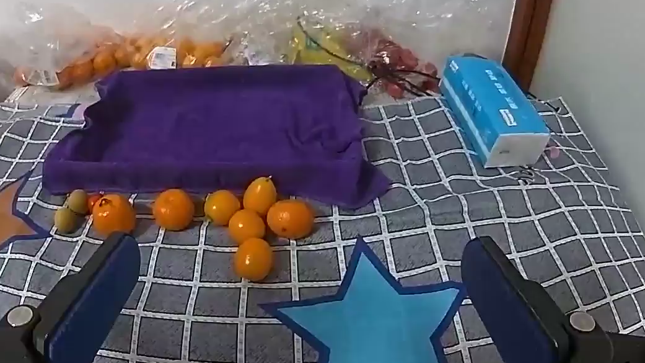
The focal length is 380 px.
[request] Would a 3cm slot accommodate the large orange seen at column 290, row 219 widthwise? Write 1 for yes and 0 for no.
[reply] 0
[request] Quick one: depth of the blue tissue pack in cm?
[reply] 39.9
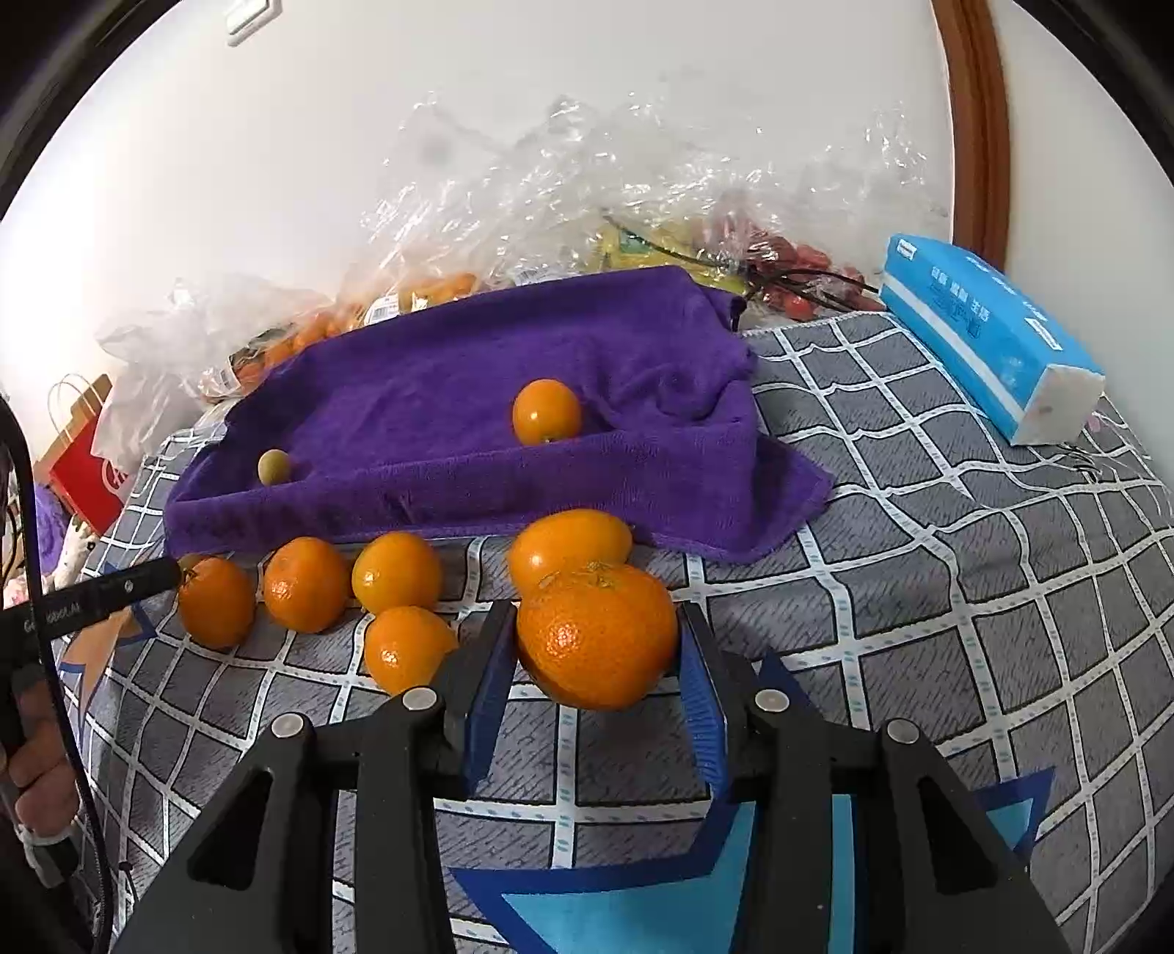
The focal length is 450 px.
[request] Quick one: depth of the grid-patterned cover in cm?
[reply] 10.7
